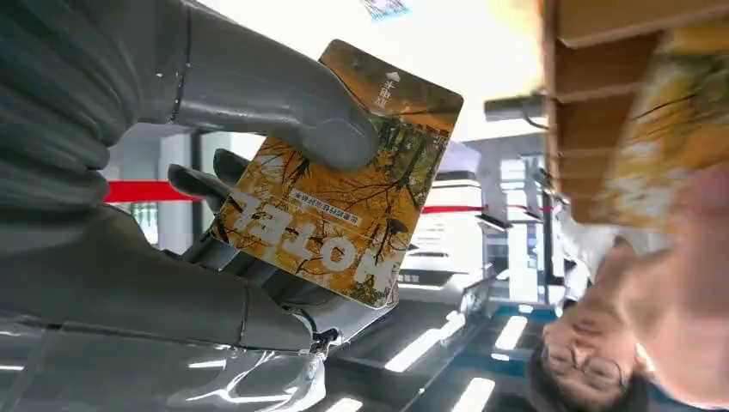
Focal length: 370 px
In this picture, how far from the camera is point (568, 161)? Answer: 21.7 centimetres.
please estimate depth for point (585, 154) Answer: Its depth is about 20.3 centimetres.
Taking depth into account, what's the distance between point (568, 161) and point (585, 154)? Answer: It's about 1.5 centimetres.
